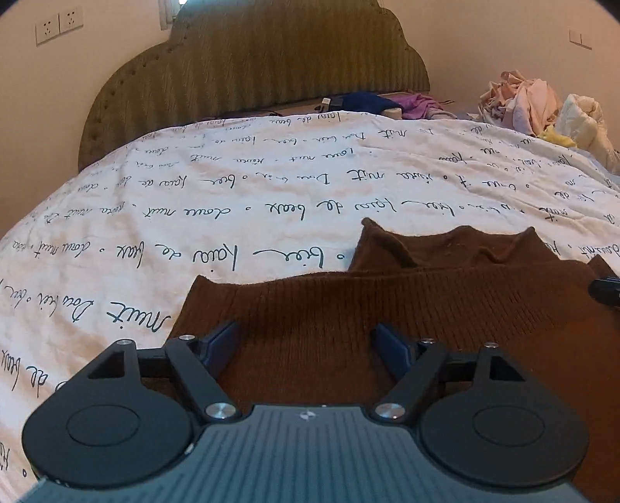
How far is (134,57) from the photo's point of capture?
61.7 centimetres

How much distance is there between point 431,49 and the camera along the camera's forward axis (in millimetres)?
1530

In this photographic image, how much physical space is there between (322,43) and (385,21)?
0.566 metres

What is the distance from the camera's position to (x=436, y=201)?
0.866 ft

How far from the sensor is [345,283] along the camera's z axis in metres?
0.152

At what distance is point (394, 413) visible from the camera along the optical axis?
60 millimetres

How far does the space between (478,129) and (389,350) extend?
1.800 feet

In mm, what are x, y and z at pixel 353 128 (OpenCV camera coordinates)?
(74, -207, 414)

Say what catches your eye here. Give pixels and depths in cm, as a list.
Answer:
- brown knit garment (426, 294): 15.0 cm
- white quilt (233, 194): 28.4 cm
- olive padded headboard (252, 66): 89.0 cm

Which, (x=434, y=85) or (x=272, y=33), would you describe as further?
(x=434, y=85)

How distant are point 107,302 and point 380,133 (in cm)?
40.5

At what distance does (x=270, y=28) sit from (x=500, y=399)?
123.7 centimetres

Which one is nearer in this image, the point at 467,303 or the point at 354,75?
the point at 467,303

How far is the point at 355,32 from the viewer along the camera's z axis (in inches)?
42.98

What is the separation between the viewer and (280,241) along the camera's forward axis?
0.221 m

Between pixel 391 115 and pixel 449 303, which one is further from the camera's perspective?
pixel 391 115

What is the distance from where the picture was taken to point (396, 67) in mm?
1390

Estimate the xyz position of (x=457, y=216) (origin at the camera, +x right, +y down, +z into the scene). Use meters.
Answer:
(0.142, -0.042, 0.242)
